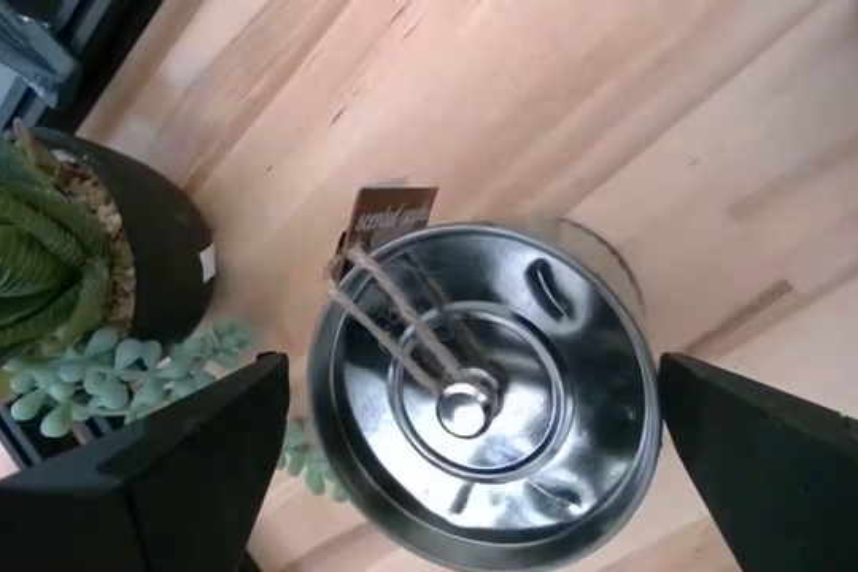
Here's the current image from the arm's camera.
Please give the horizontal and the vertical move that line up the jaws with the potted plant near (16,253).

Left 11.9 centimetres / up 1.9 centimetres

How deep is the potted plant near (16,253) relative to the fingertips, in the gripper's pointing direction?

3.1 centimetres

